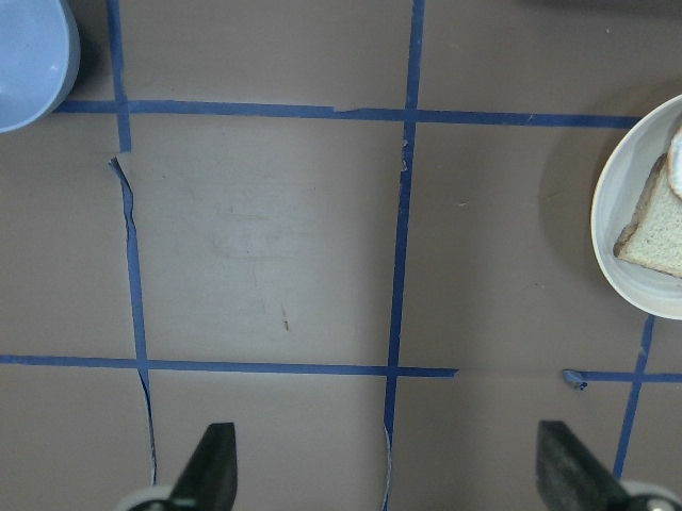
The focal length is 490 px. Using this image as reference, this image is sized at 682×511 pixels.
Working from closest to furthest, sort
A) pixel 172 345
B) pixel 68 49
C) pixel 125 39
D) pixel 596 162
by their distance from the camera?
1. pixel 68 49
2. pixel 125 39
3. pixel 596 162
4. pixel 172 345

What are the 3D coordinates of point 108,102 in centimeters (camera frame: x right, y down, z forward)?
(-19.5, -12.8, 40.9)

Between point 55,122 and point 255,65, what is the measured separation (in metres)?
0.175

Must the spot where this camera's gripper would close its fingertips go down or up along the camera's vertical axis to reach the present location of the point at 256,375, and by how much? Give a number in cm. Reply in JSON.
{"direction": "down", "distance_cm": 5.7}

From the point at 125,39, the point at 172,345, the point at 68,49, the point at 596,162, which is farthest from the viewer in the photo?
the point at 172,345

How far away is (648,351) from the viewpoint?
0.474m

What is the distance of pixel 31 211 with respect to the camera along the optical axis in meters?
0.433

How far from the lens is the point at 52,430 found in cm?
49.5

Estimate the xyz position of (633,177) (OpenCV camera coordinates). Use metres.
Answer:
(0.247, -0.069, 0.421)

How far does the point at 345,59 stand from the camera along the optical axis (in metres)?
0.401

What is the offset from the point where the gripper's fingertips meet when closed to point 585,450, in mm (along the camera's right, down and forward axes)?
(49, -8, -35)

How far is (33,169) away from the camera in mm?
423

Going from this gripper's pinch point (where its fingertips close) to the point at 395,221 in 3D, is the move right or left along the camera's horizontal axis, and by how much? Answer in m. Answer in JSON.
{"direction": "right", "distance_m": 0.034}

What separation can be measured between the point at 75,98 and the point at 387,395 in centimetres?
38.5

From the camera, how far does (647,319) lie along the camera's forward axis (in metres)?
0.465

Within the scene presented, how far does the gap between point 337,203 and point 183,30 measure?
18.6cm

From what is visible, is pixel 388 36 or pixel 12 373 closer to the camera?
pixel 388 36

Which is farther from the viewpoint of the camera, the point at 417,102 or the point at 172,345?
the point at 172,345

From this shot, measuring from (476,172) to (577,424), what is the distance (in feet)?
0.909

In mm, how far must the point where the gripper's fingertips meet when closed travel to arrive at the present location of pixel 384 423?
352

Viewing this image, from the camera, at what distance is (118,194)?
430 millimetres

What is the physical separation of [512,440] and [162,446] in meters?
0.354

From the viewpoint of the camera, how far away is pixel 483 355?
0.474 metres

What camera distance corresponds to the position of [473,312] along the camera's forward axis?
0.462 m

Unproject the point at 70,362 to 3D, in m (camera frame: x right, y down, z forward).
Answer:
(-0.262, 0.101, 0.474)

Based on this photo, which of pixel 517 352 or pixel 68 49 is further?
pixel 517 352

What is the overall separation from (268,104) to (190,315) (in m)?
0.205
